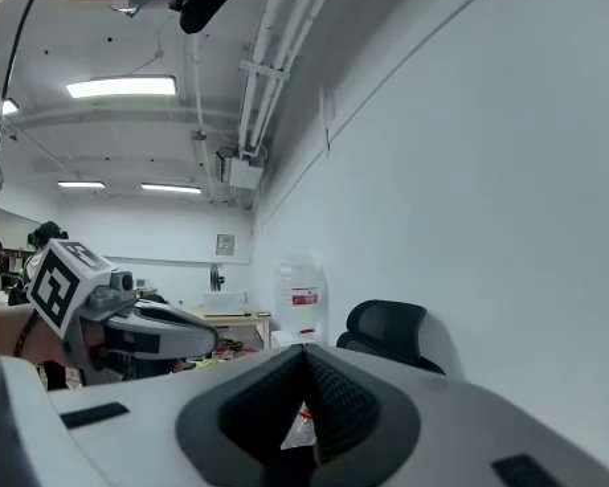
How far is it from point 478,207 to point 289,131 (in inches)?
98.00

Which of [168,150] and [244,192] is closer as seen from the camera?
[168,150]

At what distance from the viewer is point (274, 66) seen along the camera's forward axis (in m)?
1.329

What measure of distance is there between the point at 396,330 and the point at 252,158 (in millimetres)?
3202

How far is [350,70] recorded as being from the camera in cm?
110.2

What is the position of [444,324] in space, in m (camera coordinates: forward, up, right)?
(0.524, -0.252, 0.437)

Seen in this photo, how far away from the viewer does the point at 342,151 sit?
1.202 m

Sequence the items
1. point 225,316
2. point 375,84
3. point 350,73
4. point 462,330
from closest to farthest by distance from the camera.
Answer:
point 462,330, point 375,84, point 350,73, point 225,316

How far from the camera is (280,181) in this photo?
8.878 feet

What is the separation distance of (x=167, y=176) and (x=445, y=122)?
5.133 m

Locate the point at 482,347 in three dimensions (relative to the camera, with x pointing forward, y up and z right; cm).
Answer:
(39.6, -27.9, 48.3)

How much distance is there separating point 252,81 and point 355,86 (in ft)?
3.332

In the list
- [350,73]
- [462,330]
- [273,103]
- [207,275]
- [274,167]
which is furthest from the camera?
[207,275]

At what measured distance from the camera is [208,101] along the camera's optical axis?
245.5 centimetres

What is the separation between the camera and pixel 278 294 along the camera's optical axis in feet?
4.228

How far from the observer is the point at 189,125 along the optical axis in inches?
103.94

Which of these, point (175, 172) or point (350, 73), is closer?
point (350, 73)

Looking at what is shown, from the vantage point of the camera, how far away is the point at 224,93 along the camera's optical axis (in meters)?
2.380

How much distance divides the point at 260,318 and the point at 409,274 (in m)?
1.975

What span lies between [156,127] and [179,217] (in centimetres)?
250.2

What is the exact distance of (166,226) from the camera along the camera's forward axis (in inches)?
176.96

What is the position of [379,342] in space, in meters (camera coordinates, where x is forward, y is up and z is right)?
(0.621, -0.338, 0.257)
